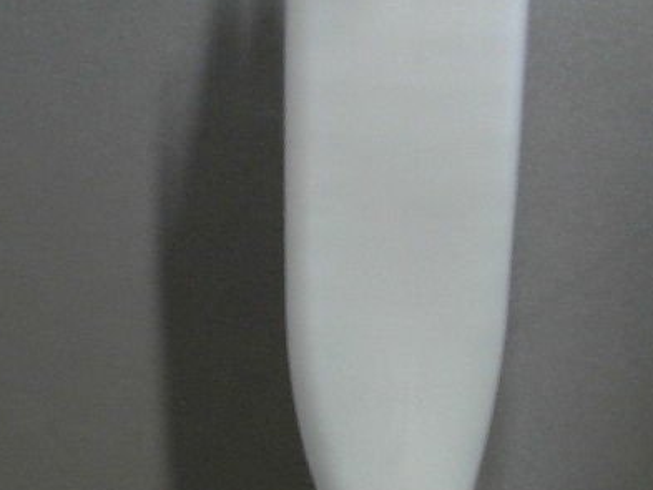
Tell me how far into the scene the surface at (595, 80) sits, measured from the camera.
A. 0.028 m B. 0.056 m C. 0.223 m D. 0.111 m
C
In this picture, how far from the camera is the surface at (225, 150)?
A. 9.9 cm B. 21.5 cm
B
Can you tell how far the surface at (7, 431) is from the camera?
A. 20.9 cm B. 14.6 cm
A
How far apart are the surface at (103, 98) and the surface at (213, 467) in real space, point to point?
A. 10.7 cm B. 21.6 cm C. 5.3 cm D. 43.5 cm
A
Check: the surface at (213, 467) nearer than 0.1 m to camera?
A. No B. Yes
A
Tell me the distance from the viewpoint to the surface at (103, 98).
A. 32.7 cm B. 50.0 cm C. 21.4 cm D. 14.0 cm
C
